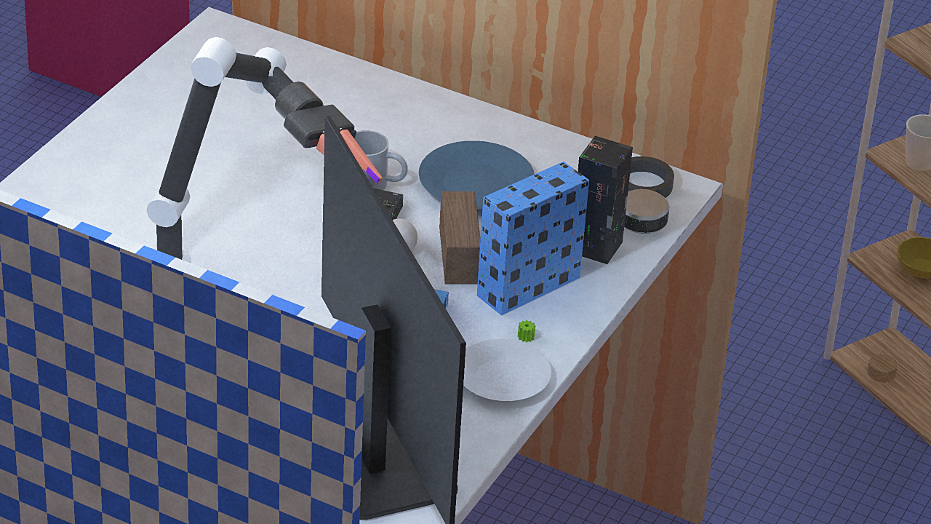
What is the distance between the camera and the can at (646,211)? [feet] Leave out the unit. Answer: 14.4
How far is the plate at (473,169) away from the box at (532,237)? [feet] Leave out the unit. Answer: 1.3
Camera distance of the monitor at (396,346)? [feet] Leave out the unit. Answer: 12.2
